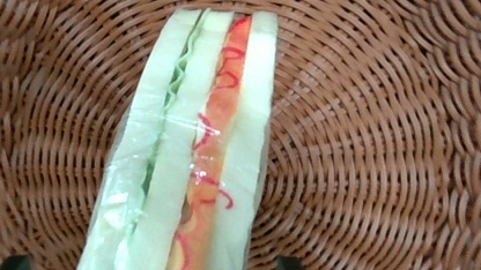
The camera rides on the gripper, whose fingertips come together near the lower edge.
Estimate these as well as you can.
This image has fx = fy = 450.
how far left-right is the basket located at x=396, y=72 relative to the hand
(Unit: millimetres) Right by 109 mm.
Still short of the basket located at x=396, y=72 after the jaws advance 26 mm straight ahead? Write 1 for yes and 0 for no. 1
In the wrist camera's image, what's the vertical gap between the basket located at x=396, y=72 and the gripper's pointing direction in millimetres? Up by 68 mm.
